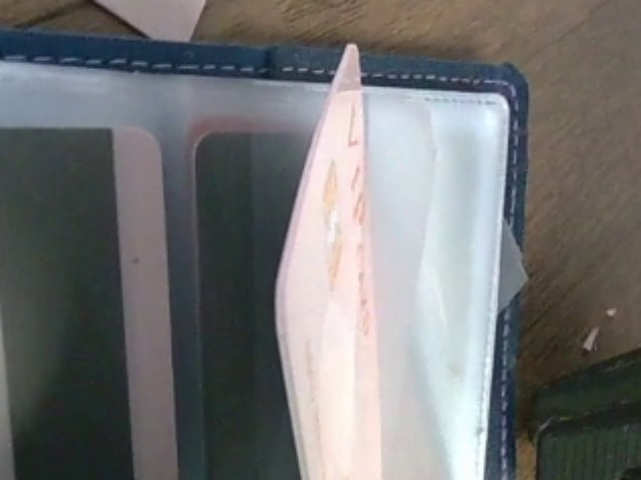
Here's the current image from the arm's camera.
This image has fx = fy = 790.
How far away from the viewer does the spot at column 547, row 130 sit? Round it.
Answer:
17cm
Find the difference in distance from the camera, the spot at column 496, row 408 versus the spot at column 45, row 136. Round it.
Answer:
6cm
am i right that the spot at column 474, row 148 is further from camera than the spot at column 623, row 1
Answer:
no
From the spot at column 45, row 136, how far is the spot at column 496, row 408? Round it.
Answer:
10cm
